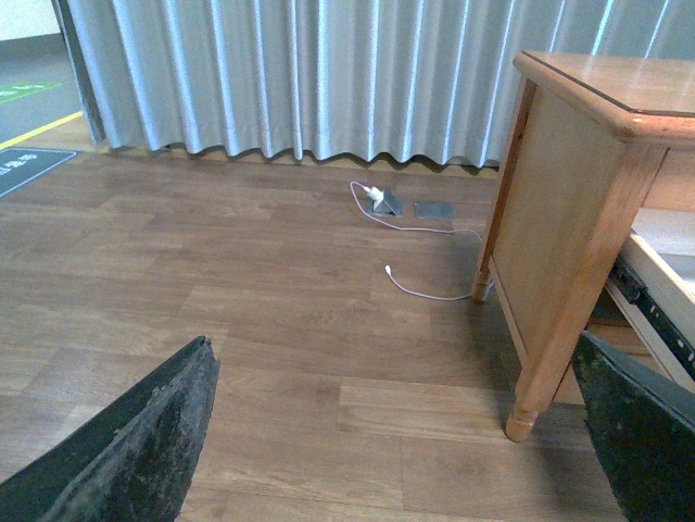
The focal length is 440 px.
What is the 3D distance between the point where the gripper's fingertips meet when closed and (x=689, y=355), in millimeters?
390

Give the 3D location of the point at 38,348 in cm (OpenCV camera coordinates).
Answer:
(-60.7, 16.0, 84.4)

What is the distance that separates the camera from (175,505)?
82 millimetres

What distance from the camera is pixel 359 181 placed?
1.59m

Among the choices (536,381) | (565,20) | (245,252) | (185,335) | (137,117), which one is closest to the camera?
(536,381)

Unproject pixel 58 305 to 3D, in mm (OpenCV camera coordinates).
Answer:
(-641, 84, 951)

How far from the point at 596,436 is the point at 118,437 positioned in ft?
0.30

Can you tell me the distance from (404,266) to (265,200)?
0.55 meters

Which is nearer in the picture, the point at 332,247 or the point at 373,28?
the point at 332,247

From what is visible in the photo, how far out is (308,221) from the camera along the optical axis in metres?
1.31

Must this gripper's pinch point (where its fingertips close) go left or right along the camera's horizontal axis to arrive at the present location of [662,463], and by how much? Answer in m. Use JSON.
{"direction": "right", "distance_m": 0.044}

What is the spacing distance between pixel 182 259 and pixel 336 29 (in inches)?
36.98

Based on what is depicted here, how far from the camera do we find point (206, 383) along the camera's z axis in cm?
9.2

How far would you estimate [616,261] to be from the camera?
47.8 cm

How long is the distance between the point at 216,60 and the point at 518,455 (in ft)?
4.88

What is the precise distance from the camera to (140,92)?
155.0 centimetres

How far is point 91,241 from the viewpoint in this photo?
1166mm

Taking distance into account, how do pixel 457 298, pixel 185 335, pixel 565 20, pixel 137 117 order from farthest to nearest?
pixel 137 117 → pixel 565 20 → pixel 457 298 → pixel 185 335

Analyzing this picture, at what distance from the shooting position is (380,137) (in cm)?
168.1

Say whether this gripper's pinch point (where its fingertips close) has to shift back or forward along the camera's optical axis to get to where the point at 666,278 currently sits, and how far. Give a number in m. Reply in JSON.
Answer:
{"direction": "forward", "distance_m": 0.304}

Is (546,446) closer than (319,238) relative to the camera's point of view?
Yes

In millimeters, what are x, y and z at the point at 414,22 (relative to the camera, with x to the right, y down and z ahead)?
(221, -807, 1420)

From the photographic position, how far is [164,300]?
3.205 ft

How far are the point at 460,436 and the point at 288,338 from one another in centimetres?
38.1

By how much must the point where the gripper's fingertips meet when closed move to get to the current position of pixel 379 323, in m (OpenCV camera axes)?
(0.059, 0.104, 0.839)

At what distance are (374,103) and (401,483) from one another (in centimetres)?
132.1
